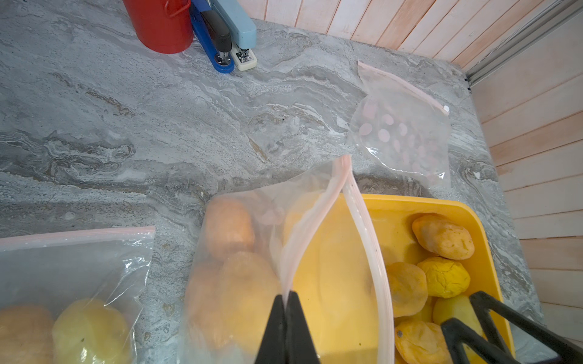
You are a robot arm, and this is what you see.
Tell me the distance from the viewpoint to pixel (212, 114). ~33.9cm
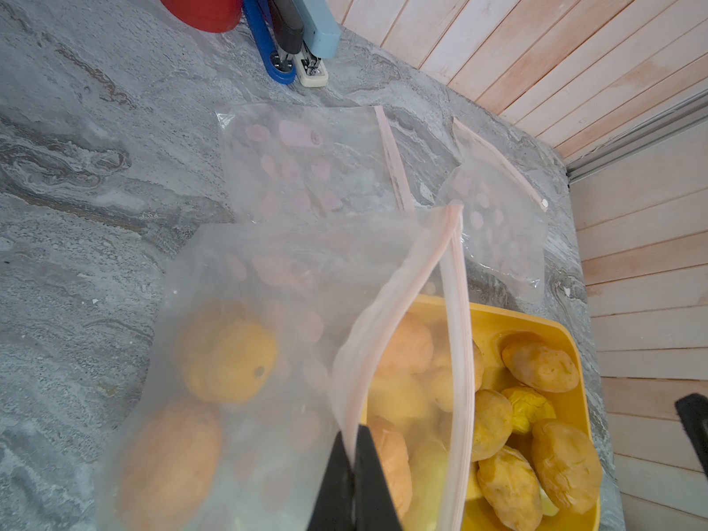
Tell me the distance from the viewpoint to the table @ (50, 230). ~23.3cm
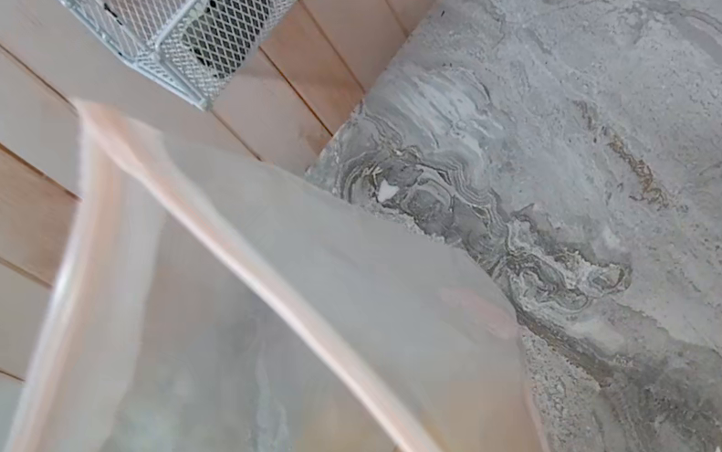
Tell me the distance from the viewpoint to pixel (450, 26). ~60.1cm
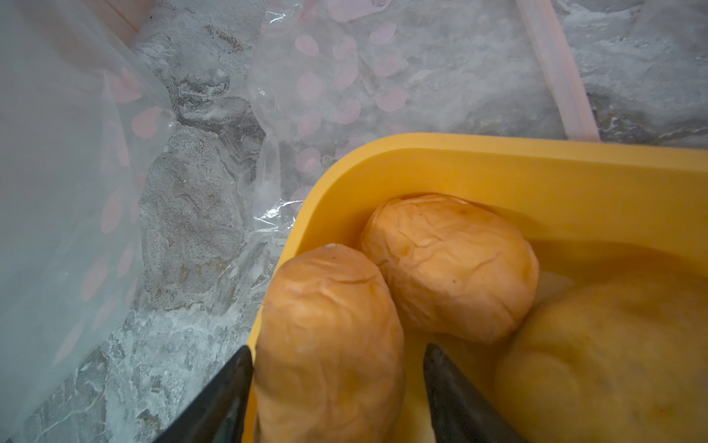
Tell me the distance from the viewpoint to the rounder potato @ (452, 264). ~10.7cm
